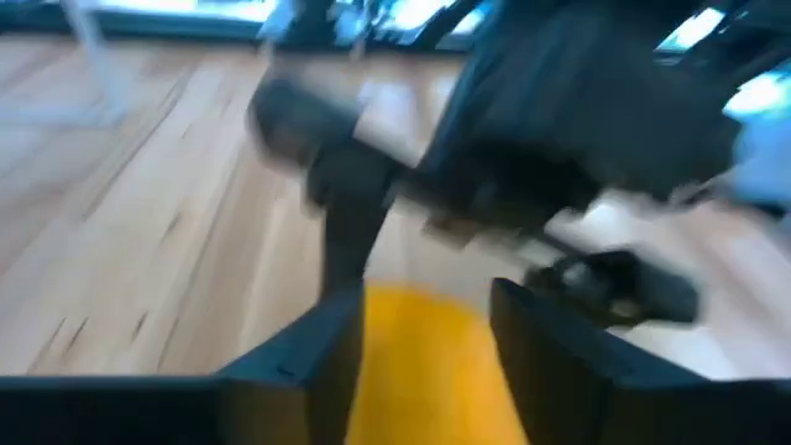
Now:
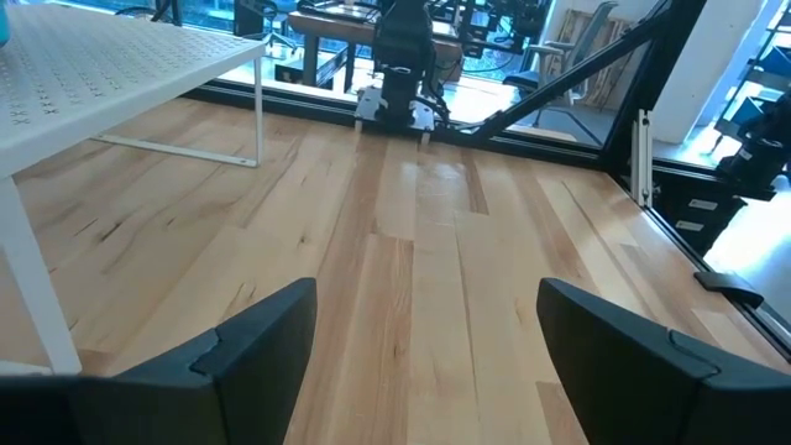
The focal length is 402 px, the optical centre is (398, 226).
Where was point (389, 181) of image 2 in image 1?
hidden
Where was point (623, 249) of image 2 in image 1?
hidden
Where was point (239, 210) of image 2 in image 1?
[81, 192]
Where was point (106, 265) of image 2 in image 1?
out of view
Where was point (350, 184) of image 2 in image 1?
[253, 128]
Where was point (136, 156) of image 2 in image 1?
out of view
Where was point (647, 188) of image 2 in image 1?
hidden
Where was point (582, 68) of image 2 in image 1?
out of view
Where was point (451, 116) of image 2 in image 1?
[389, 17]
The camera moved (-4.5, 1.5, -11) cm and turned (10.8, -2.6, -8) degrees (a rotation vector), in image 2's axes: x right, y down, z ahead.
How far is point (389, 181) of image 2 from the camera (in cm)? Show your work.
Same point in image 1: hidden, so can't triangulate
Estimated depth ≈ 49.8 cm
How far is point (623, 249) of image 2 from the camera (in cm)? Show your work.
Same point in image 1: hidden, so can't triangulate
Estimated depth ≈ 45.1 cm
